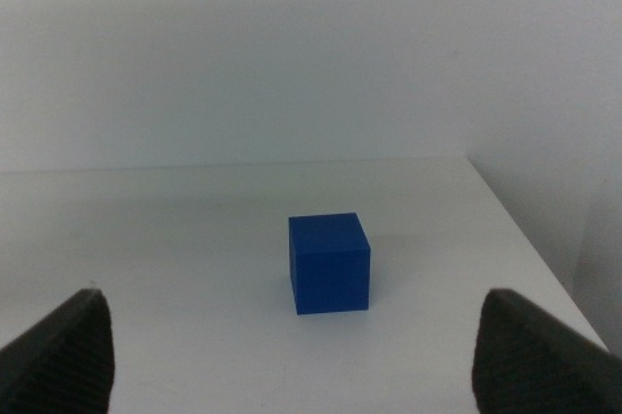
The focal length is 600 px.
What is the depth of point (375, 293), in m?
0.443
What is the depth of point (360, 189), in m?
0.598
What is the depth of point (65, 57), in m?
0.618
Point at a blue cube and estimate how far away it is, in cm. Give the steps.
Position in the image: (329, 263)
Edges: (327, 215), (333, 312)
Apparent span = sqrt((333 - 327)**2 + (312 - 215)**2) = 97 px
Actual span ~ 6.7 cm
Depth = focal length * actual span / apparent span = 600 * 6.7 / 97 = 41.4 cm
